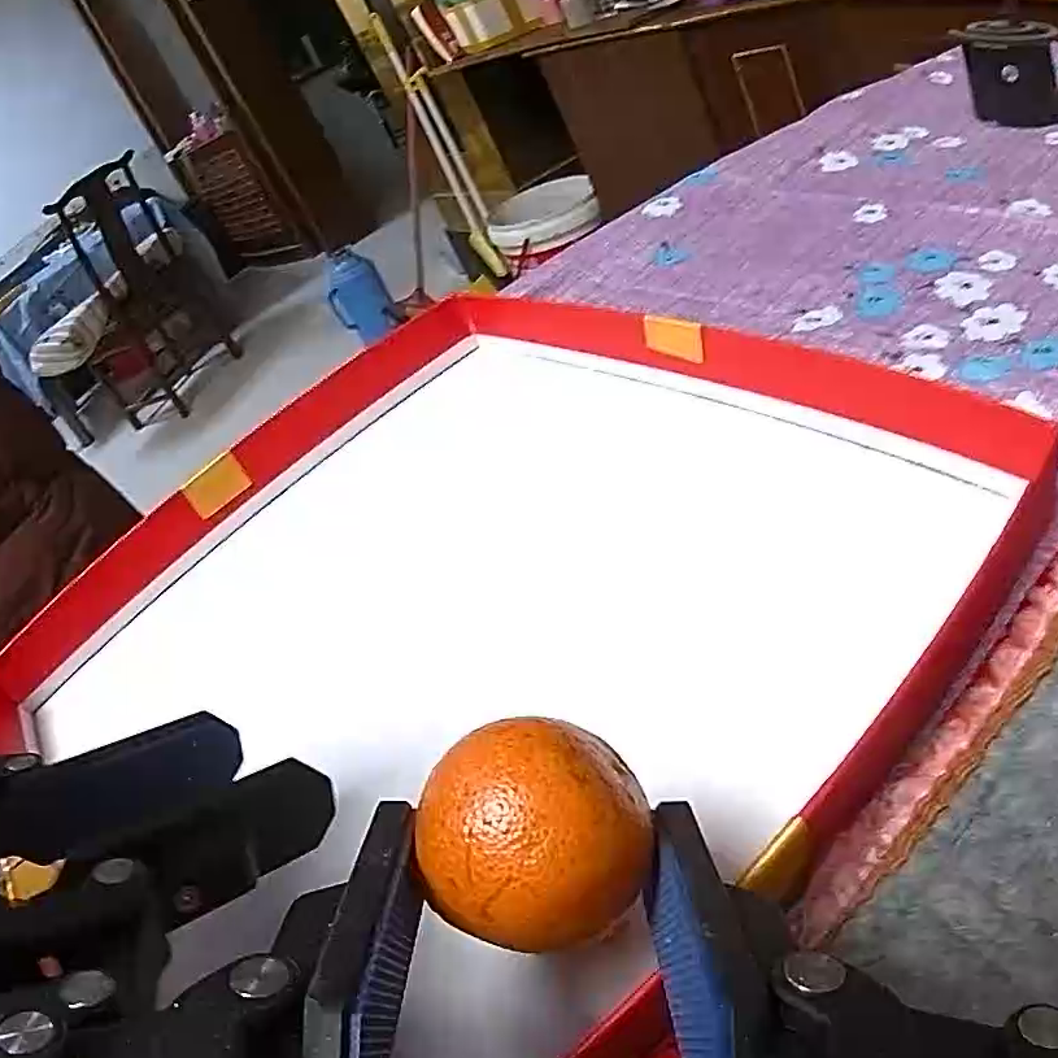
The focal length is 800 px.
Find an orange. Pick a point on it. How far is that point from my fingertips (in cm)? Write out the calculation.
Where the fingertips would meet: pixel (532, 838), depth ≈ 12.9 cm
Orange: pixel (530, 830), depth ≈ 10.2 cm
Forward = object depth - fingertip depth = 10.2 - 12.9 = -2.7 cm
Right of the fingertips ≈ -0.1 cm
Down from the fingertips ≈ -0.9 cm
Distance = √(forward² + right² + down²) = √((-2.7)² + (-0.1)² + (-0.9)²) = 2.8 cm
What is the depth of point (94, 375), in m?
3.239
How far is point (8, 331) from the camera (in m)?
2.814
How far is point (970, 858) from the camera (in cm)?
12.8
